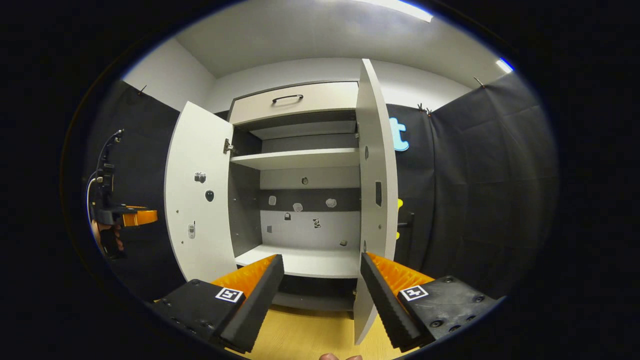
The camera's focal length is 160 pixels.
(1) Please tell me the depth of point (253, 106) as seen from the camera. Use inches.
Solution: It's 8.4 inches away.
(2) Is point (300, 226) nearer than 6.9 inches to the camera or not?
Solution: no
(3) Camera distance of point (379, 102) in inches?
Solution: Point (379, 102) sits about 3.3 inches away.
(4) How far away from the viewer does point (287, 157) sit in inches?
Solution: It's about 8.9 inches away.
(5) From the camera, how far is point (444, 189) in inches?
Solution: 14.2 inches, roughly.
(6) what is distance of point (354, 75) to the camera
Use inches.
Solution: I'd estimate 22.5 inches.
